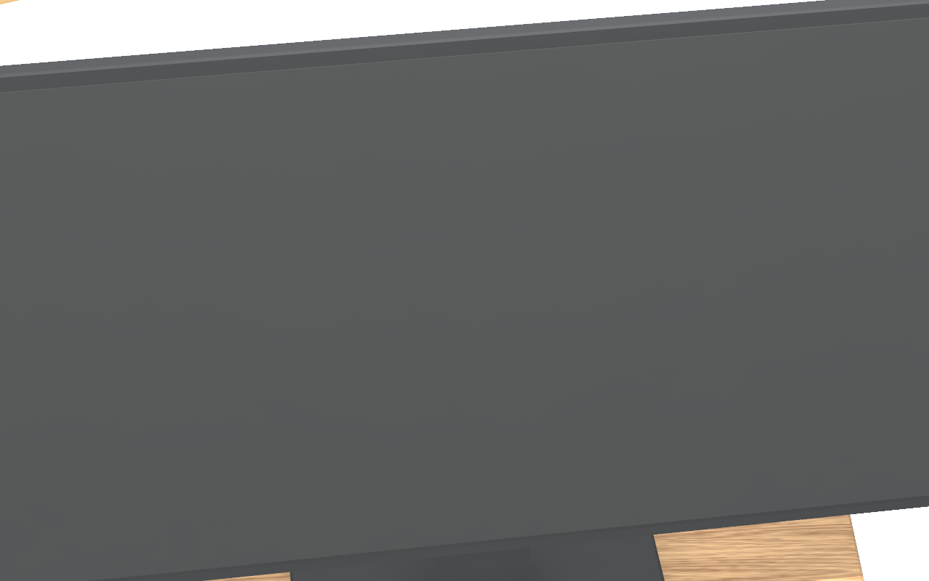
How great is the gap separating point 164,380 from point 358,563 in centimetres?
18.8

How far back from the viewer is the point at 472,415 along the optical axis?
110.5cm

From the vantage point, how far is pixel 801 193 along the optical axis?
102.2 cm

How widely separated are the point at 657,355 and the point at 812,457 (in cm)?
13.3

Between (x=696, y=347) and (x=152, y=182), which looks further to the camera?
(x=696, y=347)

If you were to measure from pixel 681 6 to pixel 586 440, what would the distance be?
1.924 m

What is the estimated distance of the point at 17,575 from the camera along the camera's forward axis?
1149mm

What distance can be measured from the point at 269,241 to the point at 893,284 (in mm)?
320

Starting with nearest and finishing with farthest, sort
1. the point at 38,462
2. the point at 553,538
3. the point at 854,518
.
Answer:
1. the point at 38,462
2. the point at 553,538
3. the point at 854,518

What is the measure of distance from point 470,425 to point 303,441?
0.289 feet

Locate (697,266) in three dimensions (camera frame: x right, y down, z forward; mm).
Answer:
(116, -12, 1048)

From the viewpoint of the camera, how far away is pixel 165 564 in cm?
115.9

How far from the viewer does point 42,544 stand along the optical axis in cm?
113.3

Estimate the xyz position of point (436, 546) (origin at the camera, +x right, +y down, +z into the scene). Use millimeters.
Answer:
(-16, 143, 1179)

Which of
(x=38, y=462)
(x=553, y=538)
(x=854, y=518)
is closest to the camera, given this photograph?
(x=38, y=462)

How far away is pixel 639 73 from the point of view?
0.956m

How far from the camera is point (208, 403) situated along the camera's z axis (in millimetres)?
1072

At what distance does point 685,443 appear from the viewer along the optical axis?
1143 millimetres

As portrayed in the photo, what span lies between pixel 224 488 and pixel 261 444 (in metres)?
0.039

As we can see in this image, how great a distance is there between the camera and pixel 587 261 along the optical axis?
3.398 feet

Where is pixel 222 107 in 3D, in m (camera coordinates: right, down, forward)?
(-0.107, -0.081, 0.938)

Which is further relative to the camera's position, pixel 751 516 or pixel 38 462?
pixel 751 516

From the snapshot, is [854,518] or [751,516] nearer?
[751,516]
